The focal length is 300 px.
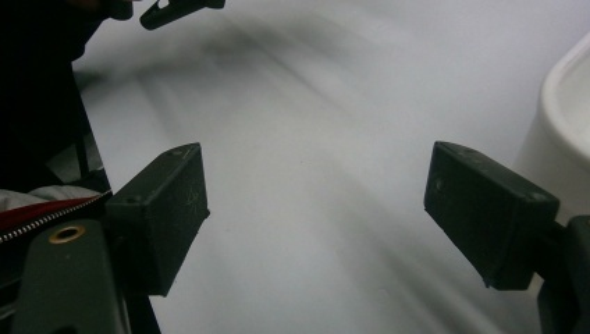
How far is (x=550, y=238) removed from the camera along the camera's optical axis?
0.07 meters

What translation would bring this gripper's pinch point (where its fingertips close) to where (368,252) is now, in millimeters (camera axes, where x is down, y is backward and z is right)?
(36, -38, 28)

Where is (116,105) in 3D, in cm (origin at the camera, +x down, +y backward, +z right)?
(-6.1, -29.7, -17.6)

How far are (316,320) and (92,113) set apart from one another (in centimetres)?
29.5

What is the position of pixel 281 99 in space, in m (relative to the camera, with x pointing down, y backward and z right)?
(-0.051, -0.231, -0.010)

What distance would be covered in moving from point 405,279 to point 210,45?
28.0 centimetres

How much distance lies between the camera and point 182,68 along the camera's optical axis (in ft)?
0.98

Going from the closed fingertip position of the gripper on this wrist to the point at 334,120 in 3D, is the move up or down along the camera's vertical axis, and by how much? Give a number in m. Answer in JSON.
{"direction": "up", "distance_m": 0.038}

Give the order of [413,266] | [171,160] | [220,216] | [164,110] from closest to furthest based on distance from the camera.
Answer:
[171,160]
[413,266]
[220,216]
[164,110]

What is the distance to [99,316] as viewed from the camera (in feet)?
0.16

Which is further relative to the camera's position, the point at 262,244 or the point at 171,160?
the point at 262,244

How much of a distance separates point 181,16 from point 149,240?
0.677ft

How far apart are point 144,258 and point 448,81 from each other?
200mm

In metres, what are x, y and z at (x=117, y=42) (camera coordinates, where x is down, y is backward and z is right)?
(-0.158, -0.382, -0.225)

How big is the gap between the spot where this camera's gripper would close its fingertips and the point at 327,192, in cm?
6.5

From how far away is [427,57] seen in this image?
0.21 metres

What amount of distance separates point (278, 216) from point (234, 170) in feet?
0.17

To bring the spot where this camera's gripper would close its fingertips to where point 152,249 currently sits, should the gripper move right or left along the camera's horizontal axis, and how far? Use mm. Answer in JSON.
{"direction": "left", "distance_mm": 42}

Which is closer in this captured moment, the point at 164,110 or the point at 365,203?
the point at 365,203

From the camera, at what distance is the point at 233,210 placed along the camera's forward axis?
0.615 ft

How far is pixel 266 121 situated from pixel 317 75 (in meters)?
0.06

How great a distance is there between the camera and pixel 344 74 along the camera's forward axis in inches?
8.94

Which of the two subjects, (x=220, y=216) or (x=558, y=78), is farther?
(x=220, y=216)

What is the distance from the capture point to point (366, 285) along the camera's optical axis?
0.14m

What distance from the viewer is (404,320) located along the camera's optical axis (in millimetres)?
130

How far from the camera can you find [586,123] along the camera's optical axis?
0.499 feet

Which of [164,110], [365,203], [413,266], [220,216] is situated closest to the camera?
[413,266]
